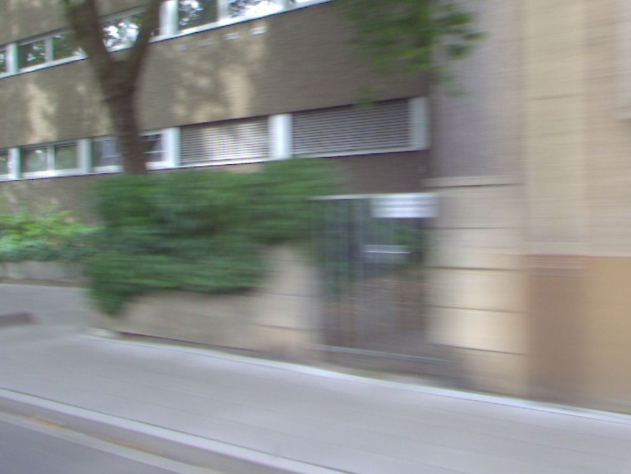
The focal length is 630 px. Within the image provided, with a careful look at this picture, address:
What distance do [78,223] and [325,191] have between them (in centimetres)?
1533

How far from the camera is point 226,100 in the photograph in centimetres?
1816

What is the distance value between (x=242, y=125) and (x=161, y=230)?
37.2 ft

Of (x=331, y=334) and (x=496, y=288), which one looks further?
(x=331, y=334)

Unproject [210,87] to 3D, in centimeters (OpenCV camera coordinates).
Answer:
(-301, -415, 1854)

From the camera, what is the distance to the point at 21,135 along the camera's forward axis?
80.3ft

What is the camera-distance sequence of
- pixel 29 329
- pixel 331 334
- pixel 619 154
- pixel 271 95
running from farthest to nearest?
pixel 271 95
pixel 29 329
pixel 331 334
pixel 619 154

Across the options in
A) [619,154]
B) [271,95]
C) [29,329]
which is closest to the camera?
[619,154]

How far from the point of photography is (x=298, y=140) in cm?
1684

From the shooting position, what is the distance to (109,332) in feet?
25.3

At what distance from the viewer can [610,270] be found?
14.1ft

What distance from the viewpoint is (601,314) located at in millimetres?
4331

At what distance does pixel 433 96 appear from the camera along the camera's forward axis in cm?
1427

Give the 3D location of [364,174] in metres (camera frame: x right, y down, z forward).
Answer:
(1.22, -1.47, 15.45)

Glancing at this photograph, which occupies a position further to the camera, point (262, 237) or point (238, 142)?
point (238, 142)

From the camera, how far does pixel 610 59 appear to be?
4.21 metres

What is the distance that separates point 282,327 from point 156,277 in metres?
1.68

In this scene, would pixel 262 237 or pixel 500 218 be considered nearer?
pixel 500 218

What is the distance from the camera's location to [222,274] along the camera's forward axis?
6.36 m

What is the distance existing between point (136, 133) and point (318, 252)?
29.4 ft

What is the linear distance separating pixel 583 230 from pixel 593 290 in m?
0.41

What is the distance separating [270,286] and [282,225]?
26.1 inches

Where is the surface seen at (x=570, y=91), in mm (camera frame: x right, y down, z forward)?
(1847, -1009, 4414)
